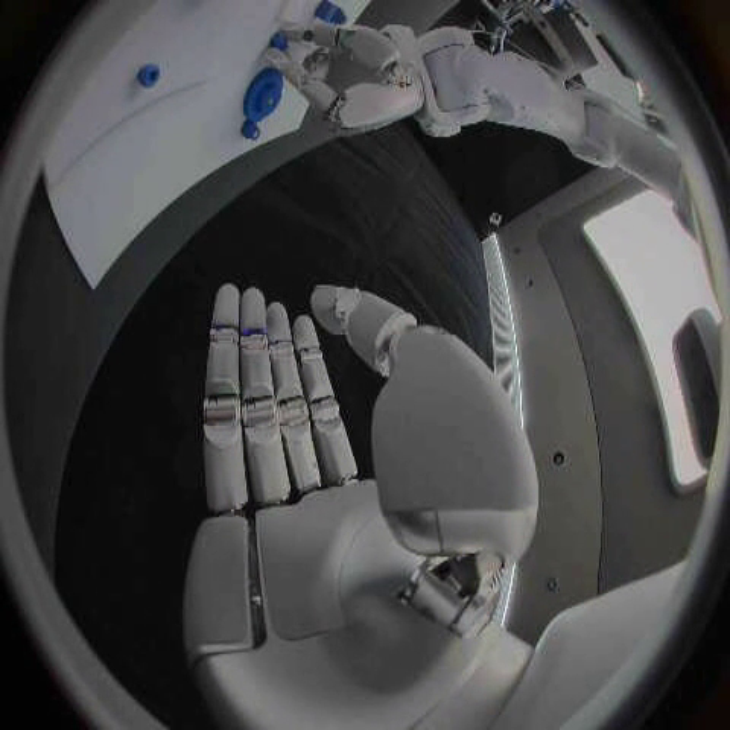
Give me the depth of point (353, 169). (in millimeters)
1018 mm
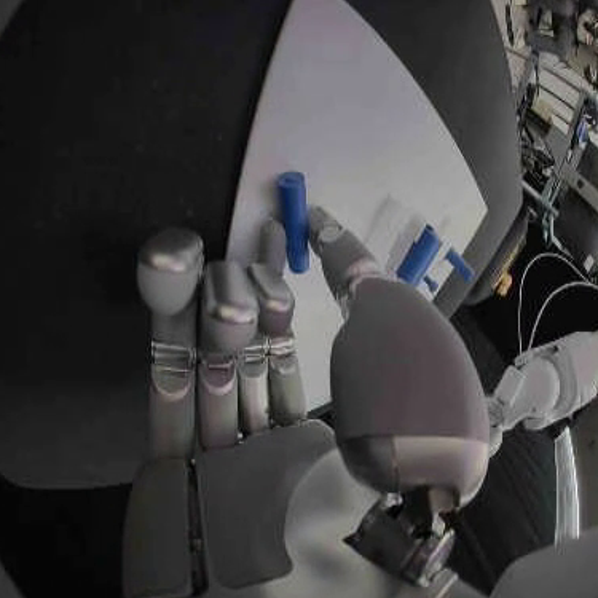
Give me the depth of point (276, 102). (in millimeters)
84 mm
